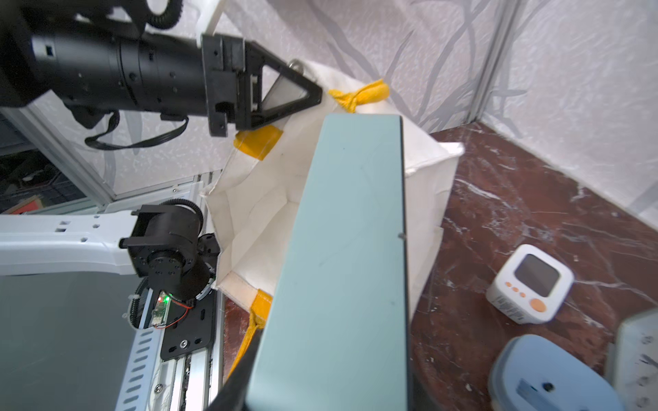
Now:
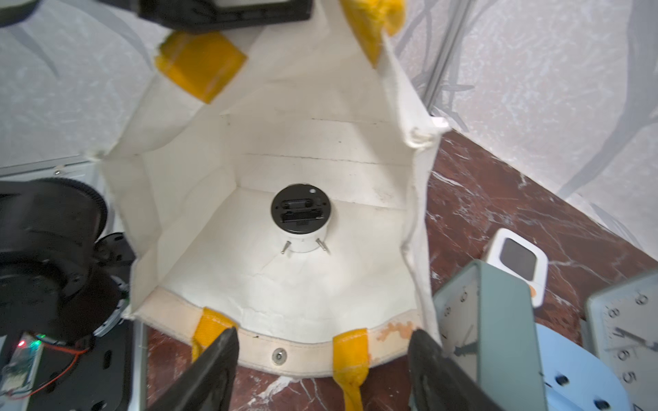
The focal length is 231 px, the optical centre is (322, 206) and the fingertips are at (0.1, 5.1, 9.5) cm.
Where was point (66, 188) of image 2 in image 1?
[184, 208]
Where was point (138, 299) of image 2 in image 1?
[220, 277]
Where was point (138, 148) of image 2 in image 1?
[224, 188]
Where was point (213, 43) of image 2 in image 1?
[263, 129]
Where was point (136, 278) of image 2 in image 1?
[220, 264]
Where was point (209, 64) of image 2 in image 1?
[262, 139]
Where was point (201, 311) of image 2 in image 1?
[256, 291]
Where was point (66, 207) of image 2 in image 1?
[185, 220]
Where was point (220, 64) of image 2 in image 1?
[268, 138]
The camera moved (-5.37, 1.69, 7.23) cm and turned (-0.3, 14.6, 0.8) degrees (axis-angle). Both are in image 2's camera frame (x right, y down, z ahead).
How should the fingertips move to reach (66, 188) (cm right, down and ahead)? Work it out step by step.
Same point in image 1: (184, 208)
Lens distortion: small, but non-square pixels can throw off triangulation
Estimated depth ≈ 19.5 cm
Right of the camera = (x - centre x) · depth / focal length = (66 - 322) · 19.5 / 231 = -21.6 cm
Down from the camera = (y - centre y) · depth / focal length = (188 - 206) · 19.5 / 231 = -1.5 cm
From the fingertips = (right, down, depth) - fingertips = (-21.6, -1.5, 19.5) - (0.1, 5.1, 9.5) = (-21.7, -6.6, 10.0) cm
Is that point where the fingertips would close? no
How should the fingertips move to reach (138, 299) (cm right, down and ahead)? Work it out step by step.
Same point in image 1: (220, 277)
Lens distortion: small, but non-square pixels can throw off triangulation
Estimated depth ≈ 19.4 cm
Right of the camera ≈ -15.5 cm
Down from the camera ≈ 7.3 cm
From the fingertips = (right, down, depth) - fingertips = (-15.5, 7.3, 19.4) - (0.1, 5.1, 9.5) = (-15.6, 2.2, 9.9) cm
Is that point where the fingertips would close? no
